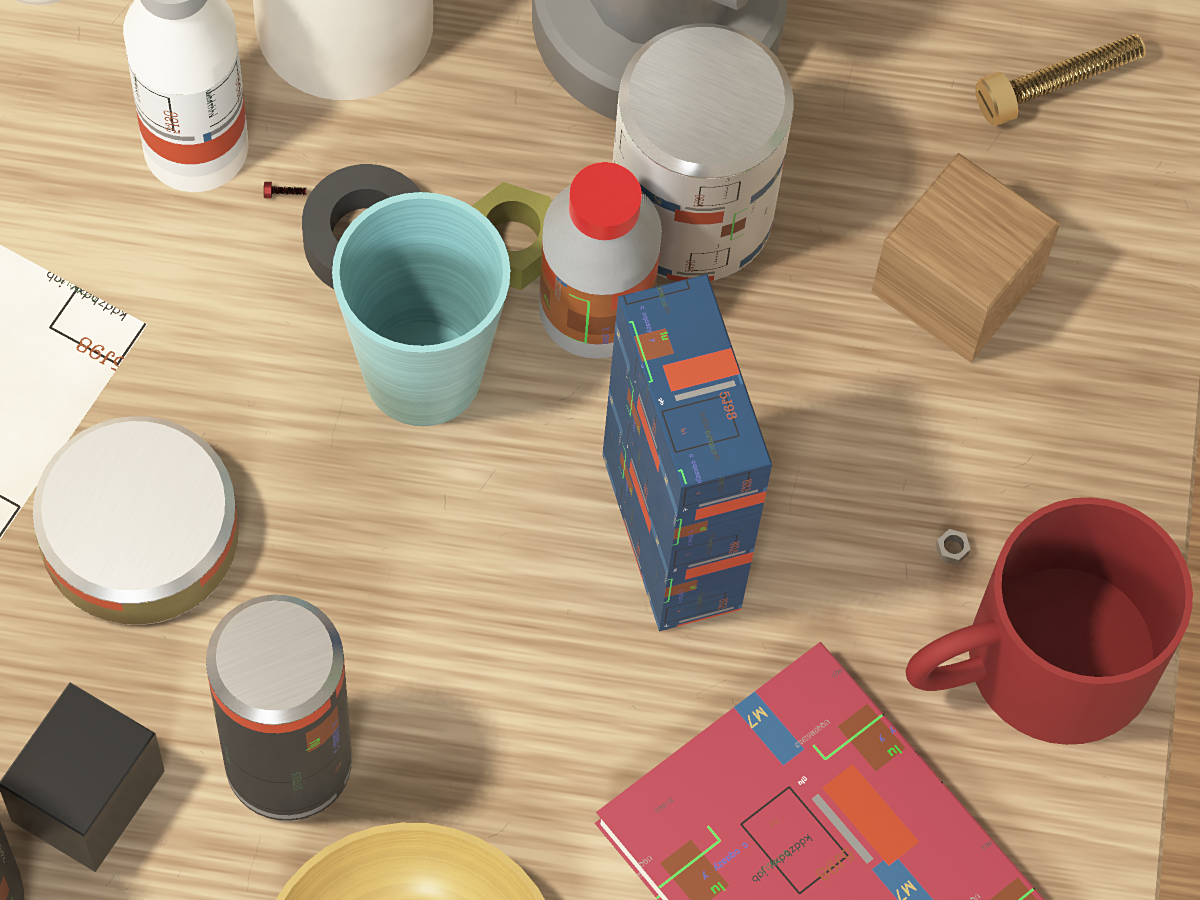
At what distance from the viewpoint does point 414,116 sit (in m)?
1.627

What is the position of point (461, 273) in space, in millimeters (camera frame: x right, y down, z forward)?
(-59, -76, 1538)

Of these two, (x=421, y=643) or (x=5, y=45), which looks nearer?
(x=421, y=643)

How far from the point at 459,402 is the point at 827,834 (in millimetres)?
246

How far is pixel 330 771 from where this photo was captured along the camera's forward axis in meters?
1.456

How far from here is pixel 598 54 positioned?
1603 millimetres

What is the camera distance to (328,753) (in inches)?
56.49

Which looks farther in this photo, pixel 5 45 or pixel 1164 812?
pixel 5 45

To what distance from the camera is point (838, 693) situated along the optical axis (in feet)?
4.951

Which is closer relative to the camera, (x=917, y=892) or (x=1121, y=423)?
(x=917, y=892)

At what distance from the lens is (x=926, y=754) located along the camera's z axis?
1.517 meters

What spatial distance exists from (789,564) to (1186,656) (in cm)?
75.0

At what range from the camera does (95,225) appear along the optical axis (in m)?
1.600

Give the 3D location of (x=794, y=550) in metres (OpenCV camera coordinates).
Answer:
(0.084, 0.043, 1.551)

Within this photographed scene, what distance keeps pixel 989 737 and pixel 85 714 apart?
0.380 metres

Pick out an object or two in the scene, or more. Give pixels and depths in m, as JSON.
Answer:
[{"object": "cube", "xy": [964, 257], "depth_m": 1.548}, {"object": "bolt", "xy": [281, 190], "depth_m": 1.604}]

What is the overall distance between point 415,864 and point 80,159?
0.366 metres

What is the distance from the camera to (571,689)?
59.95 inches
